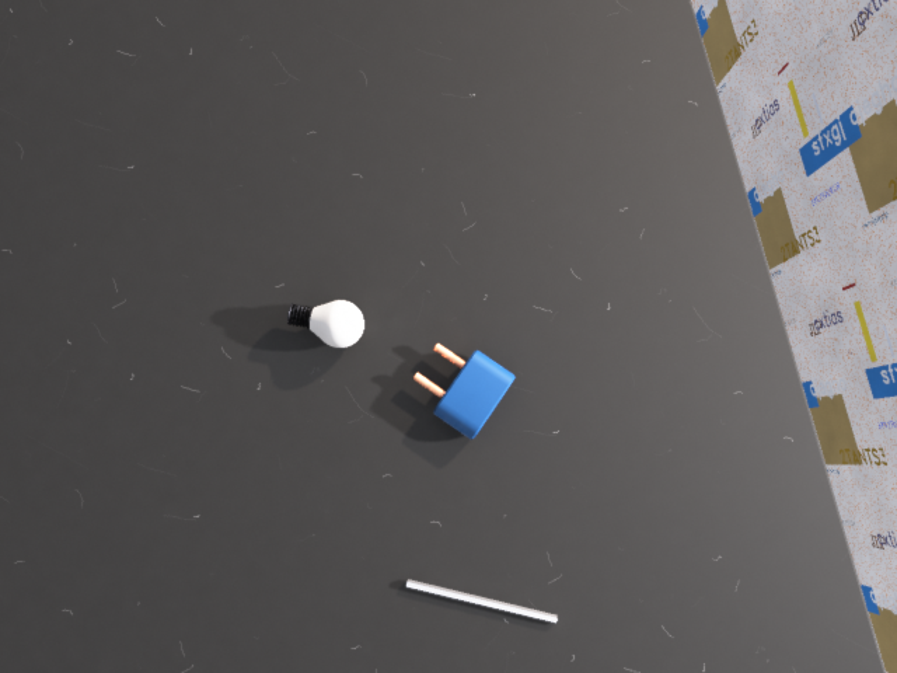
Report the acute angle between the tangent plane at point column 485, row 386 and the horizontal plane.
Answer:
About 0°
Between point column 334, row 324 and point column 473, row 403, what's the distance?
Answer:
About 8 centimetres
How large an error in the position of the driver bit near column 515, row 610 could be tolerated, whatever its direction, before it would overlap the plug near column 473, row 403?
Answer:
About 8 centimetres
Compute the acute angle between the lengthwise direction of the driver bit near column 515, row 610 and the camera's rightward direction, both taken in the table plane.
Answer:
About 13°
